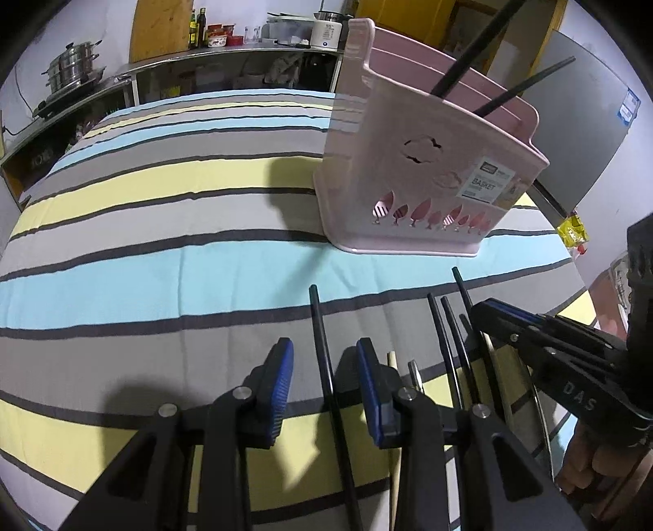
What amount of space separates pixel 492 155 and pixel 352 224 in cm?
9.9

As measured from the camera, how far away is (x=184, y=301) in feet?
0.401

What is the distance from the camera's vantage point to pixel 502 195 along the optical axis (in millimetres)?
136

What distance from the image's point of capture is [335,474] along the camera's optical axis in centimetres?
9.3

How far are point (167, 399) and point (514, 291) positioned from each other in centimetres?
26.7

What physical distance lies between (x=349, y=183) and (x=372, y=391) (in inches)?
4.18

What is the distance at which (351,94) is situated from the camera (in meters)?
0.112

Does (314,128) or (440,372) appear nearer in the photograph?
(440,372)

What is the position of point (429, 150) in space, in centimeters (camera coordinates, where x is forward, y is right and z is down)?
(10.7, 5.4, -6.6)

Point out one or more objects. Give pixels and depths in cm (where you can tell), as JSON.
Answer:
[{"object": "steamer pot", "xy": [76, 70]}, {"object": "steel counter", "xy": [254, 47]}, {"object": "striped tablecloth", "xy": [172, 253], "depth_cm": 13.4}]

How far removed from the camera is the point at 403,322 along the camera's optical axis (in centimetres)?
14.3

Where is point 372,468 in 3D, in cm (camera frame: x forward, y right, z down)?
(9.7, 2.5, 9.3)

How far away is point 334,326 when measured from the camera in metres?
0.134

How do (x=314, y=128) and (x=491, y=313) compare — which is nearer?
(x=491, y=313)

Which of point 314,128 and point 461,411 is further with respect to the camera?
point 314,128

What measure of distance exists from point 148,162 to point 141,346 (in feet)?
0.576

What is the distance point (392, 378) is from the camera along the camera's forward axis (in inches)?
3.54

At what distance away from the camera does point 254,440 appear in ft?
0.216
